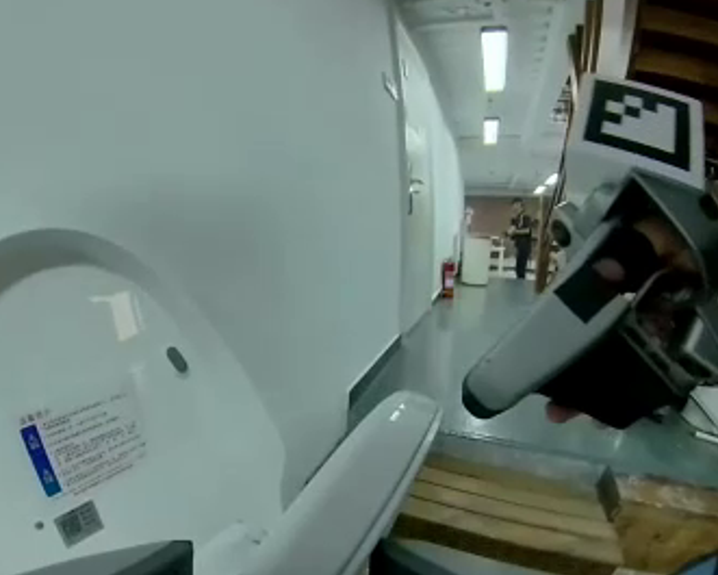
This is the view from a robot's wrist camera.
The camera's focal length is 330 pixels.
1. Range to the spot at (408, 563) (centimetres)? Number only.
6.1
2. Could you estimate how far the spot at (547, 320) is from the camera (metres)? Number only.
0.140
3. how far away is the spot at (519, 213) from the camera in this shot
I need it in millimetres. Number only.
5229
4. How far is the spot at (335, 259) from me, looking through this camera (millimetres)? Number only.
1106
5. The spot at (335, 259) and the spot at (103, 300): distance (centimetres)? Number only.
82.3
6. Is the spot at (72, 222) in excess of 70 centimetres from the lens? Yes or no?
No
